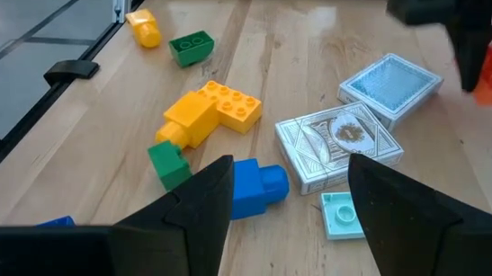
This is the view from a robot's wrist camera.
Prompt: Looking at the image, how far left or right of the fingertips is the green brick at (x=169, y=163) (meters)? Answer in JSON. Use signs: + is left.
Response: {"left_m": 0.08}

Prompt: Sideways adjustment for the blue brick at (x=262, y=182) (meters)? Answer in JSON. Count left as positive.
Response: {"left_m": 0.01}

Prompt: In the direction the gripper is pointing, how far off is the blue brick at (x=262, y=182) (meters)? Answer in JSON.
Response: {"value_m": 0.08}

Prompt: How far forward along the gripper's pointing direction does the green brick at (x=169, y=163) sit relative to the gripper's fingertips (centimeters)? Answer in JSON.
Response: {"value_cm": 10}

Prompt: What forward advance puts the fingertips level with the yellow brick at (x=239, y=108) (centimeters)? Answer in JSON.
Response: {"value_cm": 16}

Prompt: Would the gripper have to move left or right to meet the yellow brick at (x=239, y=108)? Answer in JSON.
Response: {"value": "left"}

